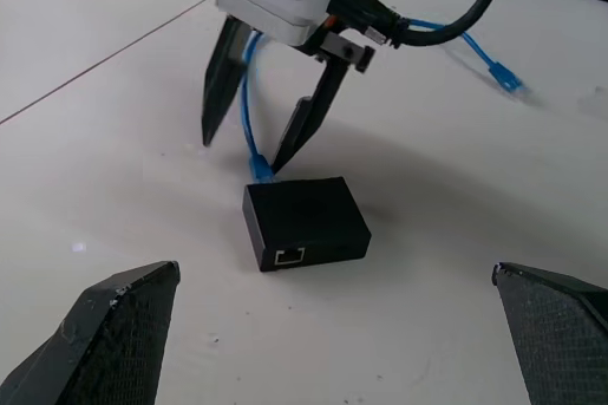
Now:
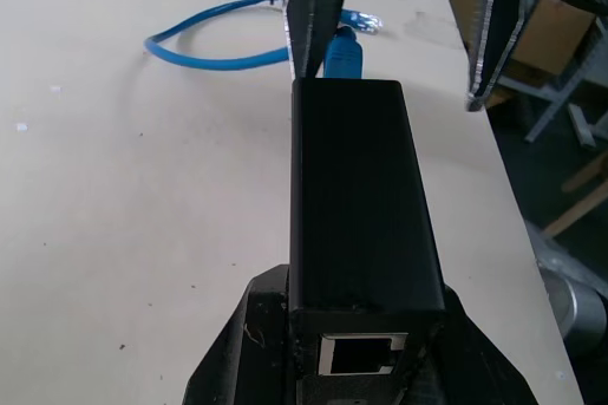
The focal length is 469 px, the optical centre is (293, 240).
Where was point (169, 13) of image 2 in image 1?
hidden
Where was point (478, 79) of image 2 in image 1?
moved
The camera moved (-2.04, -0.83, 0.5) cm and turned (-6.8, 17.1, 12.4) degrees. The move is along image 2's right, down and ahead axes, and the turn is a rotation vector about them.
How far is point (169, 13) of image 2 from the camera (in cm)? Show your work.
In image 1: hidden, so can't triangulate
Estimated depth ~ 31.3 cm
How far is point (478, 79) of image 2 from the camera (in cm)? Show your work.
In image 1: it moved, so can't triangulate
Estimated depth ~ 9.6 cm
